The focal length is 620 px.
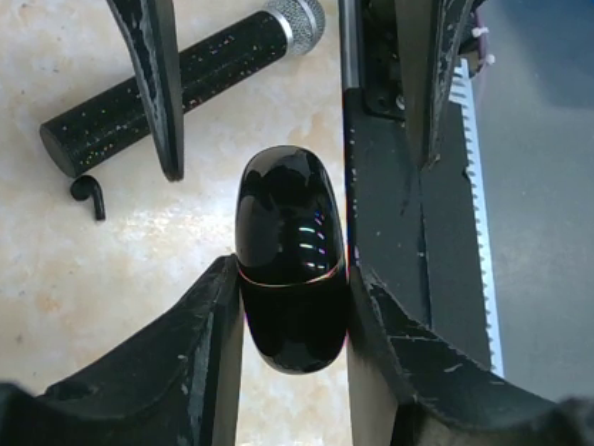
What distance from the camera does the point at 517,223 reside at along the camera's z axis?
54.4cm

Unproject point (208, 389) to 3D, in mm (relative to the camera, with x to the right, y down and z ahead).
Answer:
(-12, 23, 87)

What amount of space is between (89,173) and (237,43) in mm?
137

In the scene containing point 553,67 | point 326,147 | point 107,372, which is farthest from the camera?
point 553,67

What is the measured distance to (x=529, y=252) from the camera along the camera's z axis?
0.539 m

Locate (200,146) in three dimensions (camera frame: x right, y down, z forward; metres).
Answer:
(-0.070, -0.056, 0.444)

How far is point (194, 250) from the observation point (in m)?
0.422

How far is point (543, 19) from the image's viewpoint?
638 millimetres

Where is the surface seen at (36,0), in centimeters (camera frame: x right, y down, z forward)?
(-18.3, -15.6, 42.3)

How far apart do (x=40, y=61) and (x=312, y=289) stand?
362 mm

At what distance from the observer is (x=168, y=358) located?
8.8cm

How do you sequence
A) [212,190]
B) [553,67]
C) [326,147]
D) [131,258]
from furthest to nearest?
[553,67]
[326,147]
[212,190]
[131,258]

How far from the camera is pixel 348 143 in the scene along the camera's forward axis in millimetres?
499

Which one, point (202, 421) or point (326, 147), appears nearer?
point (202, 421)

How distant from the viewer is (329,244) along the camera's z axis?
0.125 m

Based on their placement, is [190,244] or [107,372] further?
[190,244]

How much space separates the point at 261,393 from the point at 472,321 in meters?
0.185

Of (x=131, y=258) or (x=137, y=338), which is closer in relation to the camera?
(x=137, y=338)

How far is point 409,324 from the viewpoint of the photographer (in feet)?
0.340

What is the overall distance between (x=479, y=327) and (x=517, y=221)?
0.110m

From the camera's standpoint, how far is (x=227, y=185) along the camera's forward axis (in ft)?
1.458

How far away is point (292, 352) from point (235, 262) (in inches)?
0.98

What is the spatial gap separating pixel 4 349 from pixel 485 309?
0.353 metres
